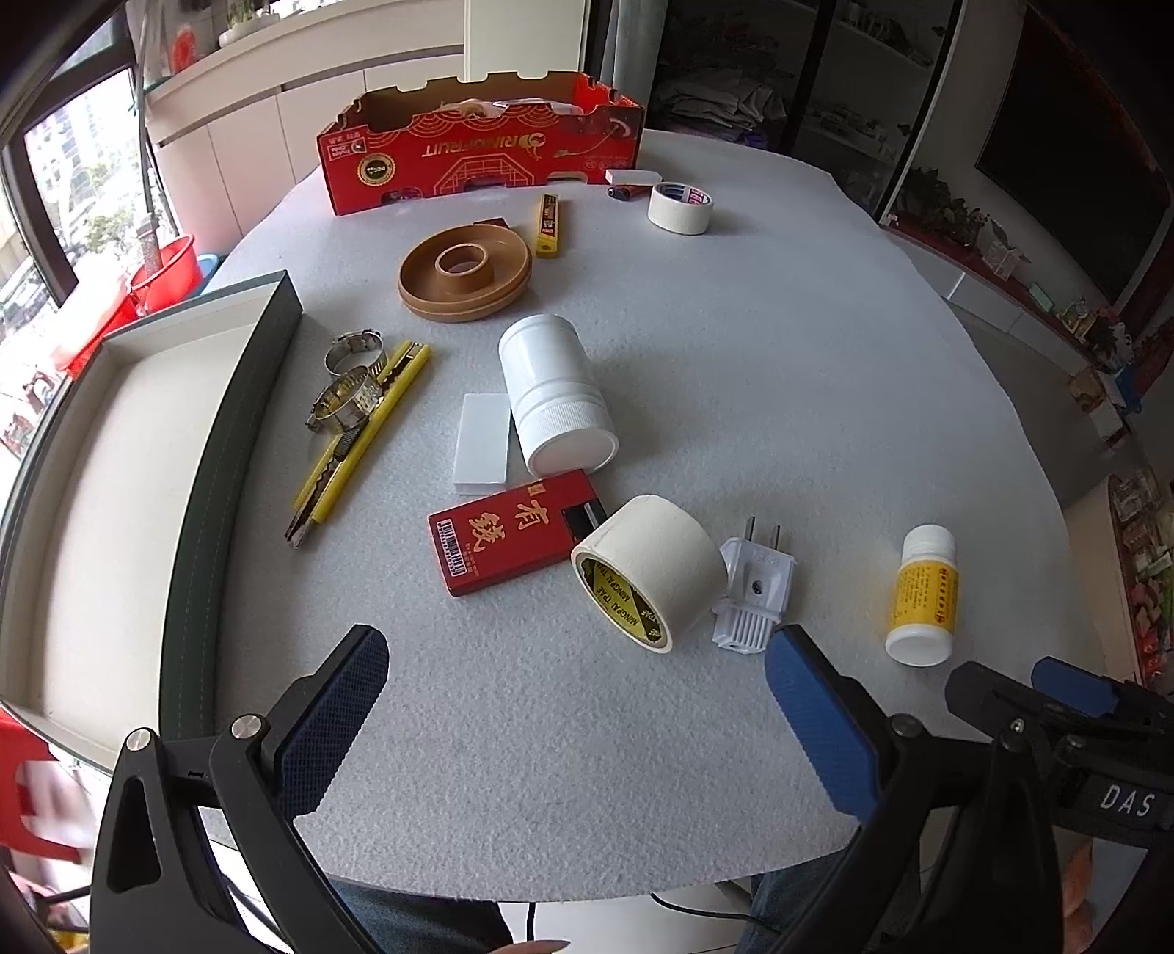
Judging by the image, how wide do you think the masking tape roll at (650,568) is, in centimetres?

4.4 centimetres

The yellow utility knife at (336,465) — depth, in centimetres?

18.6 centimetres

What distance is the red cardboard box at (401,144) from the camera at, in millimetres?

273 millimetres

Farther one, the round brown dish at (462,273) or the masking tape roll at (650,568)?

The round brown dish

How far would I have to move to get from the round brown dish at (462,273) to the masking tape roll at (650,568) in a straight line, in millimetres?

205 millimetres

